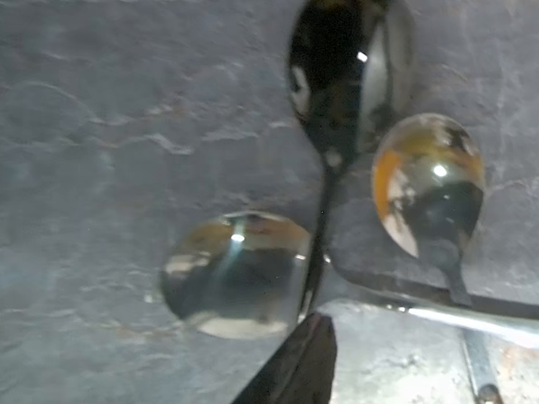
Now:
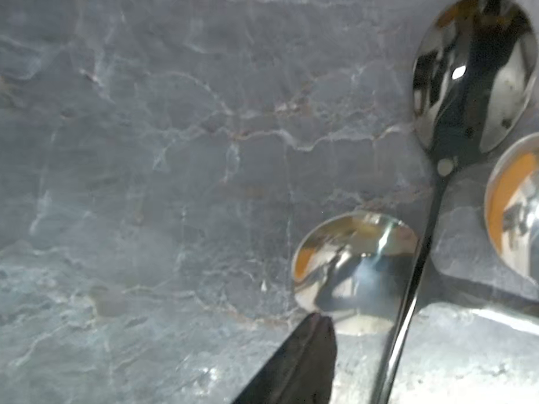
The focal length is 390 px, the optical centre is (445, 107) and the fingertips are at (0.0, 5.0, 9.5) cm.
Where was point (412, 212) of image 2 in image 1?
[303, 208]
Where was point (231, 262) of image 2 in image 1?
[111, 275]
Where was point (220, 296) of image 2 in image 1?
[101, 312]
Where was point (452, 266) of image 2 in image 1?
[351, 260]
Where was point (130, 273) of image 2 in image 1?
out of view
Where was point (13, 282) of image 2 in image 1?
out of view
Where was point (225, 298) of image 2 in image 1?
[107, 314]
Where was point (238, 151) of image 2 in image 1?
[110, 160]
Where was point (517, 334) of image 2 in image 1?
[425, 323]
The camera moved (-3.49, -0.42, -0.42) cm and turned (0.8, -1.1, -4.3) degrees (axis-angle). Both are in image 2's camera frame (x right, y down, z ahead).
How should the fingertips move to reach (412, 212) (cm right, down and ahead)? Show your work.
Same point in image 1: (303, 208)
Lens distortion: small
Corrected for the turn = (303, 208) rotated by (-0.8, 1.1, 4.3) degrees = (304, 202)
Disparity in x = 304 - 412 = -108 px
Pixels from centre = 304 - 445 = -141 px
Depth = (focal length * move right - pixels from centre * move ahead) / disparity = (390 * (-3.49) - (-141) * (-0.42)) / (-108) = (-1361.1 - 59.22) / (-108) = -1420.32 / (-108) = 13.2 cm
Right of the camera: about -1.1 cm
Down from the camera: about 3.3 cm
From the fingertips = (right, down, depth) - fingertips = (-1.1, 3.3, 13.2) - (0.0, 5.0, 9.5) = (-1.1, -1.7, 3.7) cm
Between the fingers? no
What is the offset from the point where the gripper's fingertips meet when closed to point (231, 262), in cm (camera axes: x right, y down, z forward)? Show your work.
Same point in image 1: (111, 275)
Lens distortion: small
Corrected for the turn = (111, 275) rotated by (-0.8, 1.1, 4.3) degrees = (110, 254)
Disparity in x = 110 - 231 = -121 px
Pixels from centre = 110 - 445 = -335 px
Depth = (focal length * move right - pixels from centre * move ahead) / disparity = (390 * (-3.49) - (-335) * (-0.42)) / (-121) = (-1361.1 - 140.7) / (-121) = -1501.8 / (-121) = 12.4 cm
Right of the camera: about -6.8 cm
Down from the camera: about 4.6 cm
From the fingertips = (right, down, depth) - fingertips = (-6.8, 4.6, 12.4) - (0.0, 5.0, 9.5) = (-6.8, -0.4, 2.9) cm
Between the fingers? no
